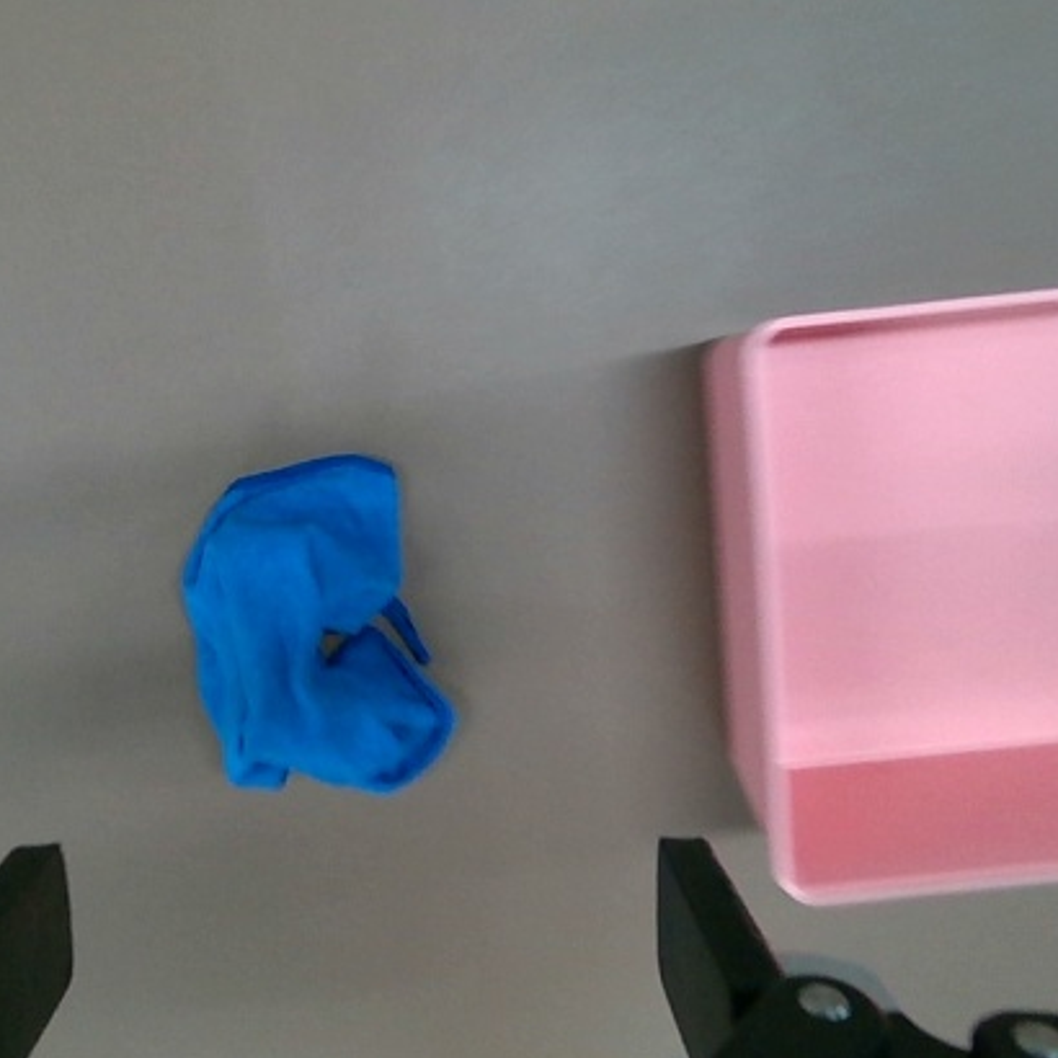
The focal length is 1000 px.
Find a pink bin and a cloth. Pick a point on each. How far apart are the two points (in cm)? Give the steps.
Pink bin: at (981, 499), depth ≈ 47.4 cm
Cloth: at (310, 692), depth ≈ 45.0 cm
Gap in the image plane ≈ 32.9 cm
Depth gap = 47.4 - 45.0 = 2.4 cm
Distance = √(gap in the image plane² + depth gap²) = √(32.9² + 2.4²) = 33.0 cm
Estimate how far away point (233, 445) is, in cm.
47.9
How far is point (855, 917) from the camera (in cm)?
51.7
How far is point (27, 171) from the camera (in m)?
0.46
